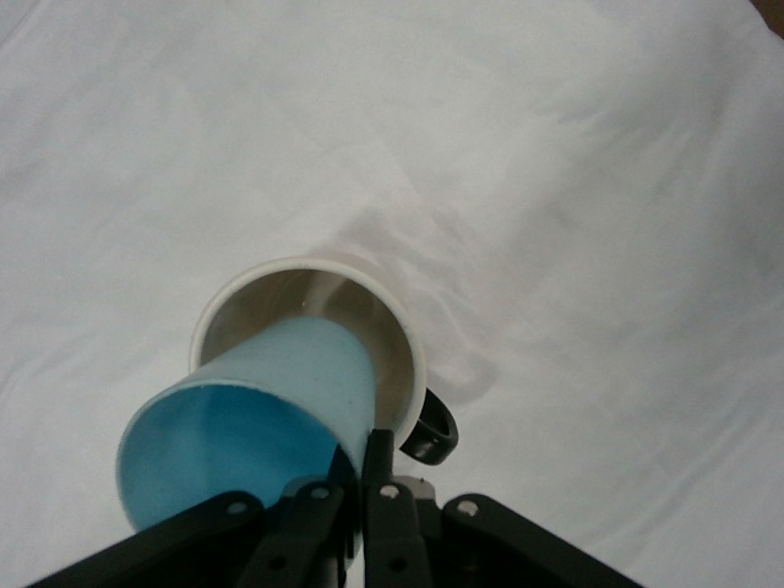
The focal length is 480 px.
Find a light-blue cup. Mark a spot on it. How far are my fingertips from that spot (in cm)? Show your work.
Where the fingertips would meet: at (366, 478), depth: about 16.4 cm
Light-blue cup: at (309, 358), depth: about 16.0 cm
Ahead = object depth - fingertip depth = 16.0 - 16.4 = -0.4 cm
Right of the fingertips: about -1.9 cm
Down from the fingertips: about -4.2 cm
Straight-line distance = sqrt(ahead^2 + right^2 + down^2) = sqrt((-0.4)^2 + (-1.9)^2 + (-4.2)^2) = 4.6 cm
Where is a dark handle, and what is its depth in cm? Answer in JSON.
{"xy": [434, 437], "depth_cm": 21.4}
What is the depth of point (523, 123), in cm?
26.2
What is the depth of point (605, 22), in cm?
25.9
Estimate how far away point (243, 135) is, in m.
0.26
